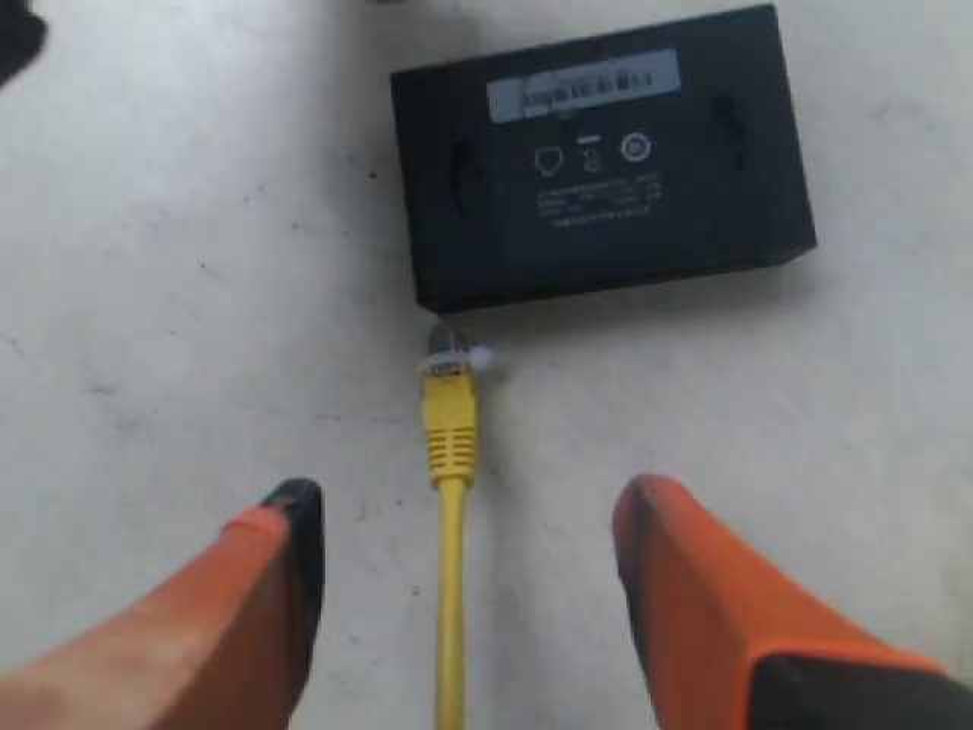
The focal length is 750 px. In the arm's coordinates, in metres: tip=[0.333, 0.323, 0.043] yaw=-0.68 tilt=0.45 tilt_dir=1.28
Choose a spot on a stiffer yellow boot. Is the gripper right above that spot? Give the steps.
Stiffer yellow boot: pixel (450, 434)
Where the gripper would land: (519, 484)
Gap right in the image ~ -0.013 m
Gap up in the image ~ 0.013 m
Image right, in the arm's axes = (cos(yaw), sin(yaw)) = (cos(-0.68), sin(-0.68)) = (0.778, -0.629)
Image up, in the arm's axes = (-sin(yaw), cos(yaw)) = (0.629, 0.778)
Move = gap right * image right + gap up * image up = -0.013 * (0.778, -0.629) + 0.013 * (0.629, 0.778) = (-0.002, 0.018) m
Target = tip + move = (0.333, 0.323) + (-0.002, 0.018) = (0.331, 0.341) m
Length of the move = sqrt((-0.002)**2 + 0.018**2) = 0.018 m
Lined up (within 0.02 m)? 0.018 < 0.02, so yes
